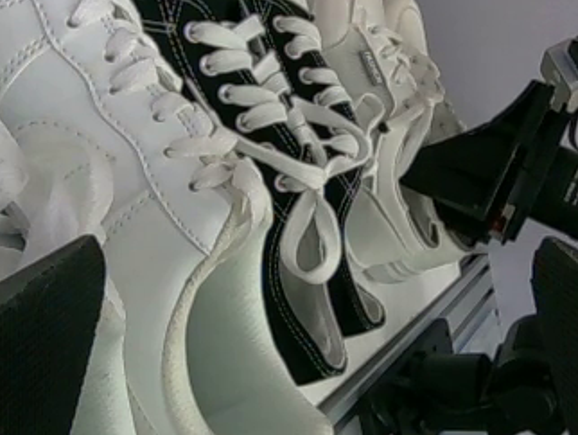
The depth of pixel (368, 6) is 19.7 in.
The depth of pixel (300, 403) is 10.1 in.
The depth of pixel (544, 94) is 14.5 in.
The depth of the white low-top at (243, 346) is 10.4 in.
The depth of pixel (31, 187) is 6.6 in.
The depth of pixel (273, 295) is 13.3 in.
